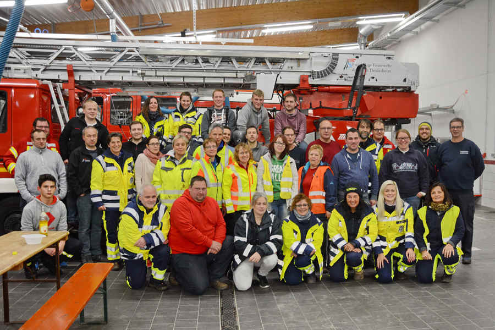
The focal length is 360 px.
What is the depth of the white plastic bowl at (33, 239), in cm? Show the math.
Edge pixels: (22, 236), (44, 235)
True size: about 21.9 cm
Size in pixels = sqrt((44 - 22)^2 + (236 - 235)^2) = 22 px
Distance = focal length * true size / size in pixels = 360 * 21.9 / 22 = 358.4 cm
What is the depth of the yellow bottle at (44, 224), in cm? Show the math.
Edge pixels: (43, 211), (43, 235)
True size: about 25.3 cm
Size in pixels = 235 - 211 = 24 px
Distance = focal length * true size / size in pixels = 360 * 25.3 / 24 = 379.5 cm
